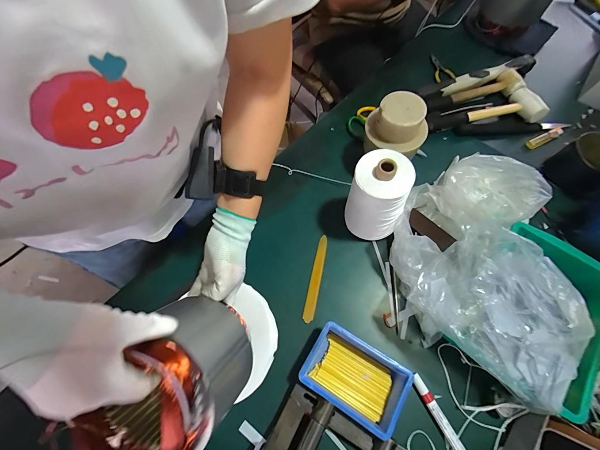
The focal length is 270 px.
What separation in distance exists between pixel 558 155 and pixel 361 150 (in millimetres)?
414

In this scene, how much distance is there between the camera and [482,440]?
41.5cm

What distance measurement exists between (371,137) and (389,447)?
1.602ft

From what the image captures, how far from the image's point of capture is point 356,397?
423mm

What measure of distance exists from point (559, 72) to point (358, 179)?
0.770m

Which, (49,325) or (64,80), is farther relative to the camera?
(49,325)

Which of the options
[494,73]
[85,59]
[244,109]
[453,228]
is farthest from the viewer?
[494,73]

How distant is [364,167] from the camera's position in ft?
1.384

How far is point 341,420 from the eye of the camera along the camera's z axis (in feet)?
1.335

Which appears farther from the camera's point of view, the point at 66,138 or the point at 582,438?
the point at 582,438

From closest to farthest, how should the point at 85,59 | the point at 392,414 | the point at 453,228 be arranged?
1. the point at 85,59
2. the point at 392,414
3. the point at 453,228

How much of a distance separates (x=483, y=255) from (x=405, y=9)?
39.77 inches

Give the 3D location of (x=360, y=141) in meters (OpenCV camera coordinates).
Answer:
(0.139, -0.192, 0.627)

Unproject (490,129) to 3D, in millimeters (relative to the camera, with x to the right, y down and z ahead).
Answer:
(462, -232, 663)

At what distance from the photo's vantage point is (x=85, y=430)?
11.33 inches

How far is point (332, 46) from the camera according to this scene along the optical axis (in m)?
1.086

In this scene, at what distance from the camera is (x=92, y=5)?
139 millimetres

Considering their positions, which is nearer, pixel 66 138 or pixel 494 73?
pixel 66 138

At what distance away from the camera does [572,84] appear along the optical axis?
70.6 centimetres

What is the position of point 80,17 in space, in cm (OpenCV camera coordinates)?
(-11.2, -10.6, 14.0)

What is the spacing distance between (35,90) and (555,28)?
1127 millimetres

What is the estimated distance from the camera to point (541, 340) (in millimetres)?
364

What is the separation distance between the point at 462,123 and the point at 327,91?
0.645m
